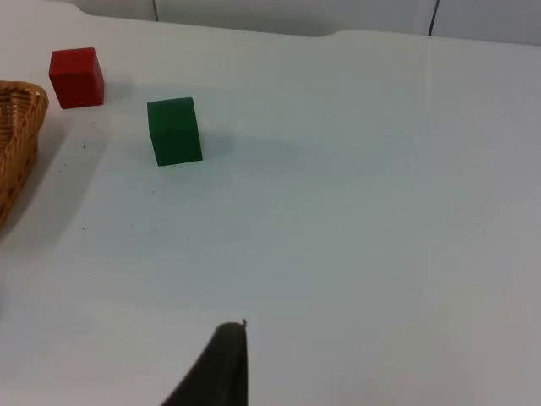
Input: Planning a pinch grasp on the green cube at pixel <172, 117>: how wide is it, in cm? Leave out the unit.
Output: 4.7
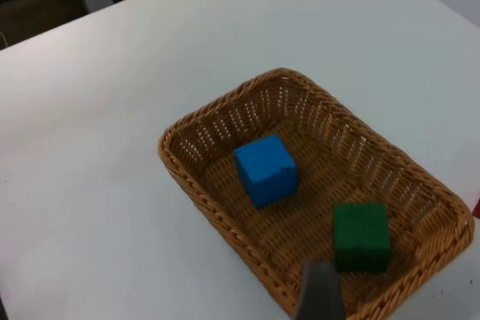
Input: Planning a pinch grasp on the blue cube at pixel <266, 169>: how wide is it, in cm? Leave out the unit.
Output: 5.8
